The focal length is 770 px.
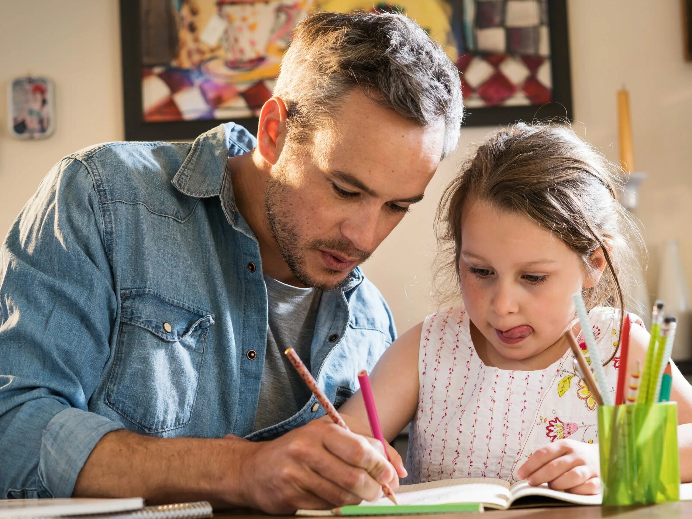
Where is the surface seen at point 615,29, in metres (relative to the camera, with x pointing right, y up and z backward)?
(0.89, 0.76, -2.54)

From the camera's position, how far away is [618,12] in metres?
2.54

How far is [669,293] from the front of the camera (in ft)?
7.64

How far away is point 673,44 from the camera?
253 centimetres

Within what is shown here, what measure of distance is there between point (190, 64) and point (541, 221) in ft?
5.92

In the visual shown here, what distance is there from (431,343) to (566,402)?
243 mm

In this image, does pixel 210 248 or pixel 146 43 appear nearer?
pixel 210 248

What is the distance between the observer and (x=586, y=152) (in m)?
1.27

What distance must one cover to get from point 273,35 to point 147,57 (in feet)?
1.44

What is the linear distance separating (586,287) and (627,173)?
119cm

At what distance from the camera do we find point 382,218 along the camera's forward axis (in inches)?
47.3

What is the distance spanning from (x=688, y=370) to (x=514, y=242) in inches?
47.8

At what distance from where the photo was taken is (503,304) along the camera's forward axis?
1.10m

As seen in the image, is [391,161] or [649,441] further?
[391,161]

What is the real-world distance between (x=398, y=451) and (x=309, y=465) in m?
1.36

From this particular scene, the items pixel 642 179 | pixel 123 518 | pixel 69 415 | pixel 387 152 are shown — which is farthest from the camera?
pixel 642 179

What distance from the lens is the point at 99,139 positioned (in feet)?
8.73

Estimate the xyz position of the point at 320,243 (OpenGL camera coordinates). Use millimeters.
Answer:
(-40, 26, -1225)

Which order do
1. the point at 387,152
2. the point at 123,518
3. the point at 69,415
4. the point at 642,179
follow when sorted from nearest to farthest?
the point at 123,518 → the point at 69,415 → the point at 387,152 → the point at 642,179

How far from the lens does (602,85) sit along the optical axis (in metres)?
2.54

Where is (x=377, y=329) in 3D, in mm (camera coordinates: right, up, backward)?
(63, -140, -1526)

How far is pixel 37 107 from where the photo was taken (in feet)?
8.78

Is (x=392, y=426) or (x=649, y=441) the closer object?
(x=649, y=441)
